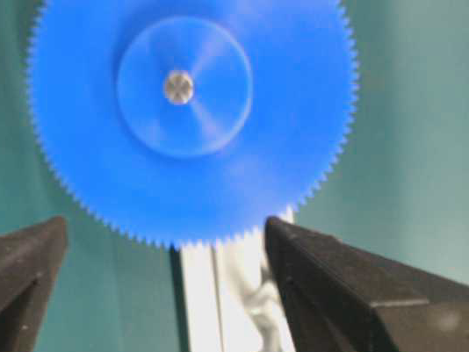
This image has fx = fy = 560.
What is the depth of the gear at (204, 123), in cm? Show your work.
Real size ≈ 15.1 cm
Endpoints: (34, 123), (350, 123)
Size in pixels = 350 - 34 = 316 px
Depth = focal length * real size / size in pixels = 560 * 15.1 / 316 = 26.8 cm
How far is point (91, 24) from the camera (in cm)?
26.1
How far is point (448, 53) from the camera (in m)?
0.296
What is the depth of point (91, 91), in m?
0.266
